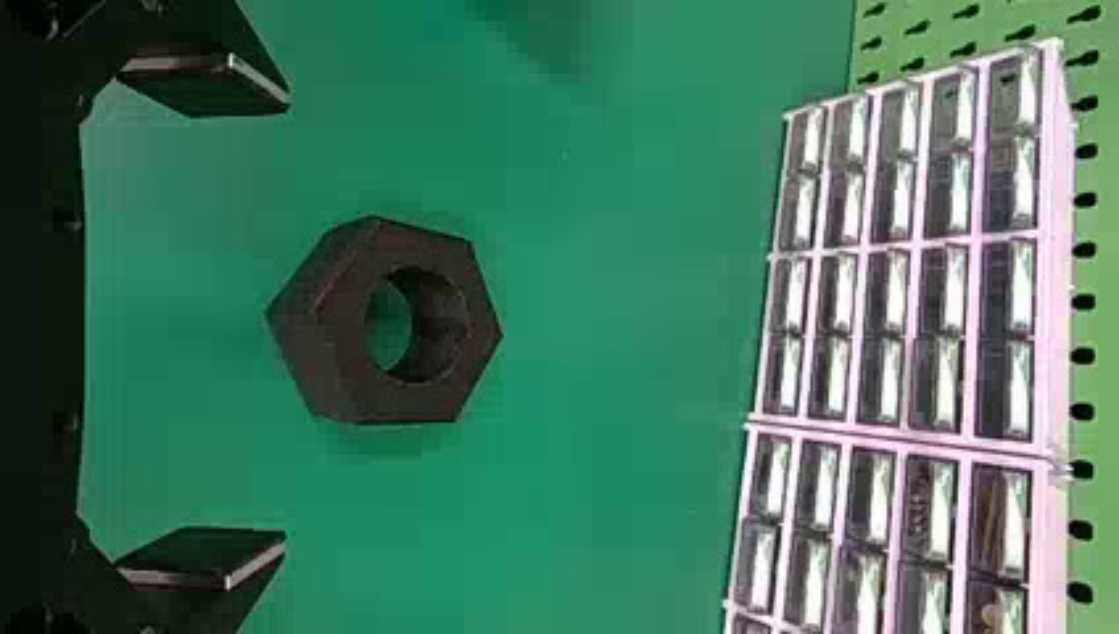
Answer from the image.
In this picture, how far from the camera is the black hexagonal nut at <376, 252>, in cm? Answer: About 23.3 cm
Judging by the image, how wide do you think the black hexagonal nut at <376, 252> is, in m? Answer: About 0.097 m
